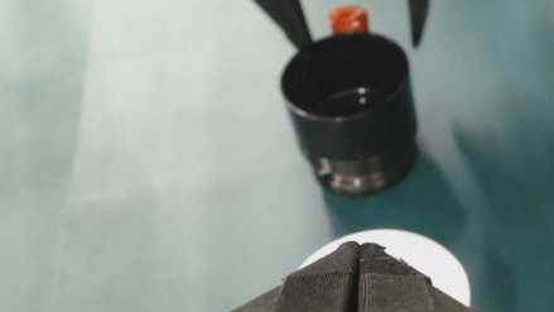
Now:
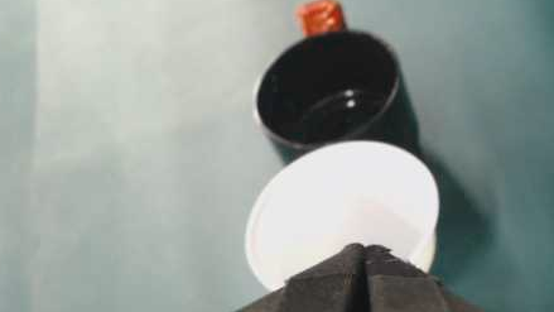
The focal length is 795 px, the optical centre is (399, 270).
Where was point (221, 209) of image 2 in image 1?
[248, 266]
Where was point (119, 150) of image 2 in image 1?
[153, 197]
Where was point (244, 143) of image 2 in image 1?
[276, 205]
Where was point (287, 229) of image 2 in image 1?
hidden
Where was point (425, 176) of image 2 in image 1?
[459, 263]
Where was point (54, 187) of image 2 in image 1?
[86, 224]
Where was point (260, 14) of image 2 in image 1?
hidden
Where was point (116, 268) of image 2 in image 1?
[138, 311]
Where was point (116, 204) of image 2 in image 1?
[145, 248]
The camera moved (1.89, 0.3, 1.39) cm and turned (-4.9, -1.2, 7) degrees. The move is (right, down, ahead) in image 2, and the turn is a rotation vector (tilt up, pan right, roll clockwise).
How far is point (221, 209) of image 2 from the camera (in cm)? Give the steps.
In image 1: (248, 266)
Lens distortion: small
With the camera's turn undone = (248, 266) rotated by (4.9, 1.2, -7) degrees = (261, 216)
Shift in x = 261 − 221 = 40 px
Pixels from centre = 261 − 399 = -138 px
Depth = (focal length × move right − pixels from centre × move ahead) ÷ shift = (795 × 1.89 − (-138) × 1.39) ÷ 40 = (1502.55 − (-191.82)) ÷ 40 = 1694.37 ÷ 40 = 42.4 cm
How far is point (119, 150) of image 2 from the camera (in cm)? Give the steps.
In image 1: (153, 197)
Lens distortion: small
With the camera's turn undone = (153, 197) rotated by (4.9, 1.2, -7) degrees = (158, 158)
Shift in x = 158 − 119 = 39 px
Pixels from centre = 158 − 399 = -241 px
Depth = (focal length × move right − pixels from centre × move ahead) ÷ shift = (795 × 1.89 − (-241) × 1.39) ÷ 39 = (1502.55 − (-334.99)) ÷ 39 = 1837.54 ÷ 39 = 47.1 cm
